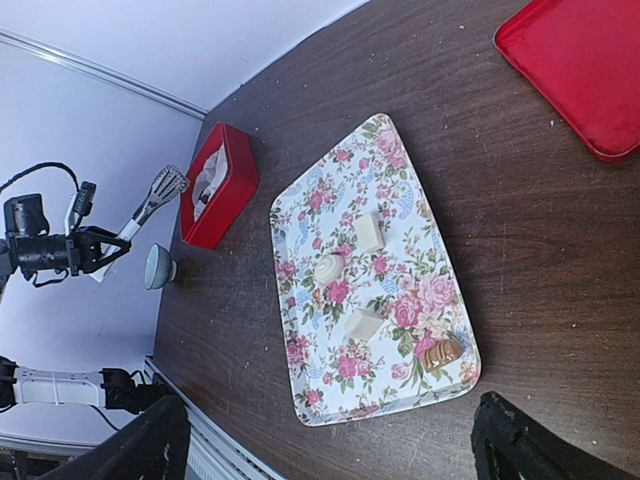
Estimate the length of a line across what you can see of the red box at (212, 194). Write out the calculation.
Physical size ≈ 22.4 cm
Edge pixels: (185, 241), (247, 137)
Size in pixels = √((247 - 185)² + (241 - 137)²) = 121 px
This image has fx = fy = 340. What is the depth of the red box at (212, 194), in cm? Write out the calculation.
Distance from the camera = focal length × physical size / size in pixels = 340 × 22.4 / 121 = 62.9 cm
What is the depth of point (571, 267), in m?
0.197
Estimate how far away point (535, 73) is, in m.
0.239
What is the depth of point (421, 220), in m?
0.301
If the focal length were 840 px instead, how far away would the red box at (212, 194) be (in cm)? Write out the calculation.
Distance from the camera = focal length × physical size / size in pixels = 840 × 22.4 / 121 = 155.5 cm
